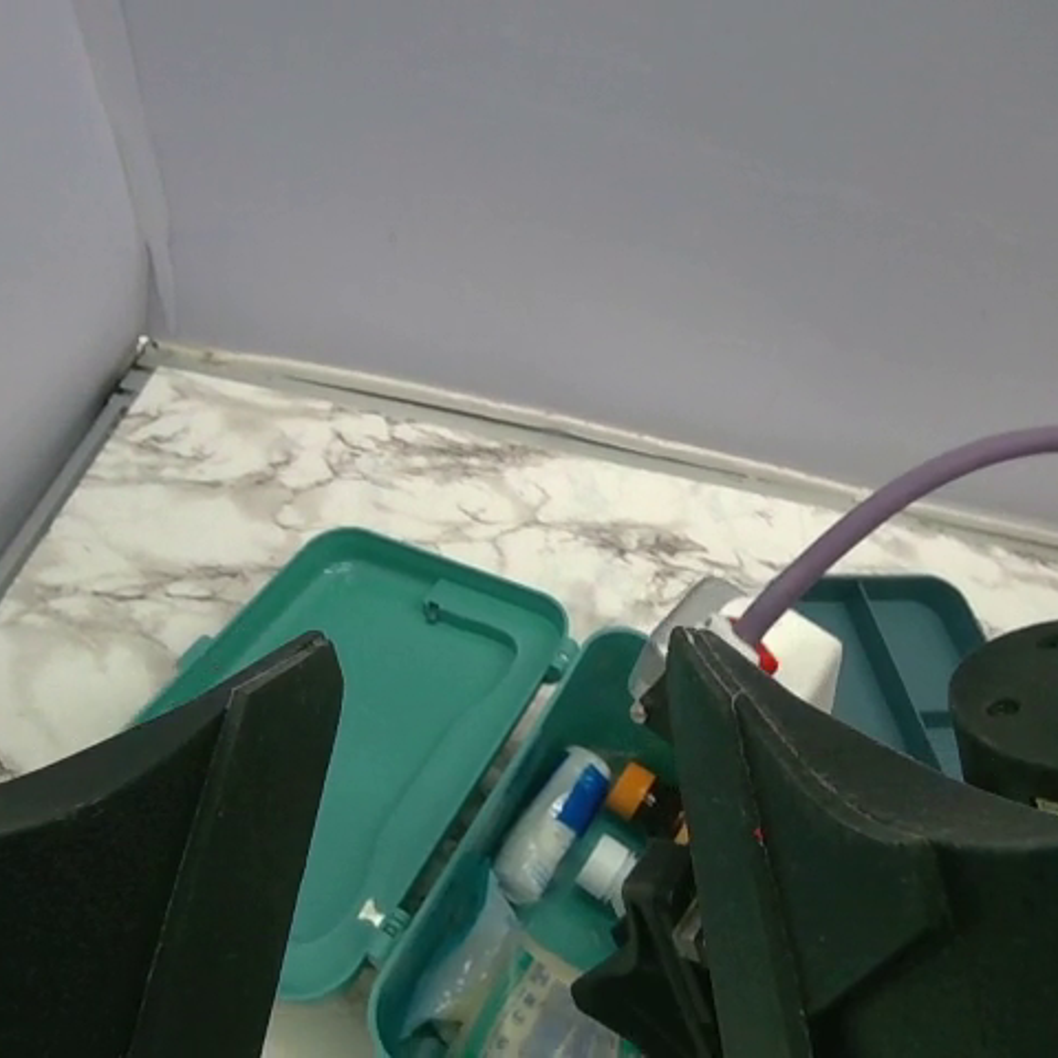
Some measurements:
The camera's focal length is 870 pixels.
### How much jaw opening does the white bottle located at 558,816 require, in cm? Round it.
3 cm

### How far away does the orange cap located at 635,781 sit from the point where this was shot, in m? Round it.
0.46 m

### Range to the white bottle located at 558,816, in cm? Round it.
45 cm

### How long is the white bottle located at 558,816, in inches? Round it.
3 in

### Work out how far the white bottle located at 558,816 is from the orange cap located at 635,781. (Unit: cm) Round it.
5 cm

